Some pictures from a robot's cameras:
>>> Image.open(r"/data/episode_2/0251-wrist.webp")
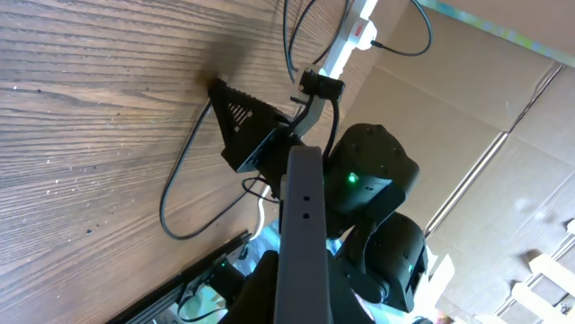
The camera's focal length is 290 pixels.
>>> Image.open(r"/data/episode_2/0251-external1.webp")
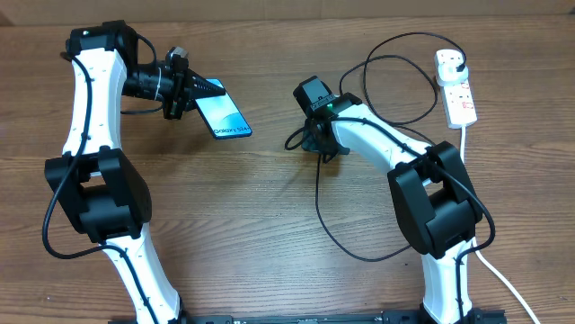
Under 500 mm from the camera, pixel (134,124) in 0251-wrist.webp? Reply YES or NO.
YES
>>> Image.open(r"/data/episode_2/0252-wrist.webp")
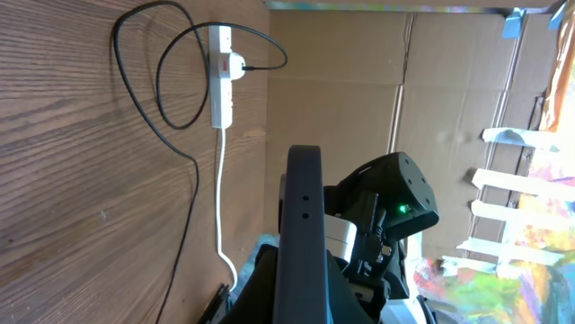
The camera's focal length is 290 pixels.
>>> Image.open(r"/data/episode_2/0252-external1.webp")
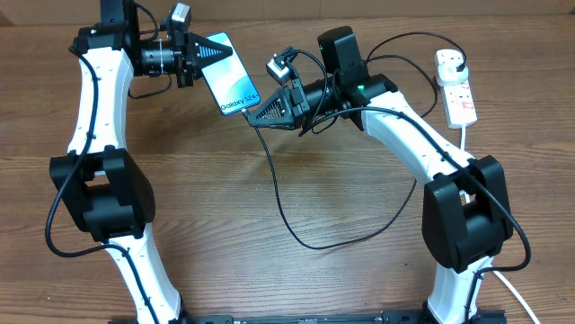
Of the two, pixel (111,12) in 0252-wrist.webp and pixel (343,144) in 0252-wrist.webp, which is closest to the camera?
Pixel (111,12) in 0252-wrist.webp
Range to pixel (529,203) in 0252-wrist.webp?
934 mm
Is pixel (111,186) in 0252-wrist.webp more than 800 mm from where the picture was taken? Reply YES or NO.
NO
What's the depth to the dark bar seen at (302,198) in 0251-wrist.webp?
87 mm
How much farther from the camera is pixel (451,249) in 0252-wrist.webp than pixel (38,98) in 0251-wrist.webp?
830 mm
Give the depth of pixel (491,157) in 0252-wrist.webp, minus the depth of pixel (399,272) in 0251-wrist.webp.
651 mm
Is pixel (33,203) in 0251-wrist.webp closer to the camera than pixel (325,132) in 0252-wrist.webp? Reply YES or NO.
YES
